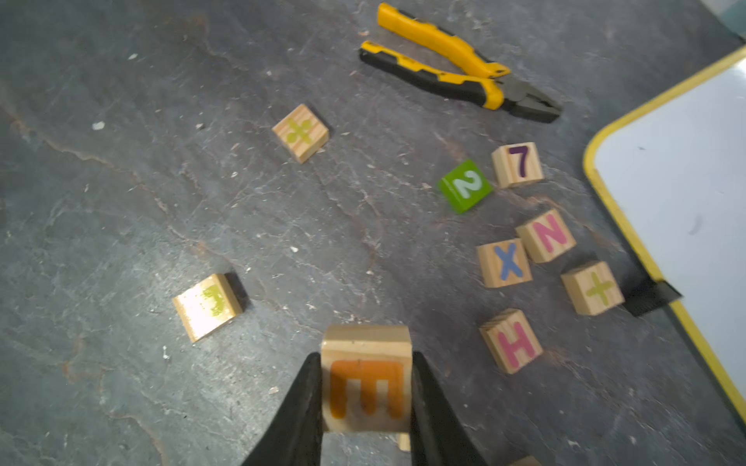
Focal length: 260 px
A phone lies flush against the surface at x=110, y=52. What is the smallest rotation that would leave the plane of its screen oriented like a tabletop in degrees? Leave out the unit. 0
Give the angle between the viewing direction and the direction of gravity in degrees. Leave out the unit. 12
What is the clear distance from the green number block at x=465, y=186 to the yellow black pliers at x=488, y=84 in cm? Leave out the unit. 5.4
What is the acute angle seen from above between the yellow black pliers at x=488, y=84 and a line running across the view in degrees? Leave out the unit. 23
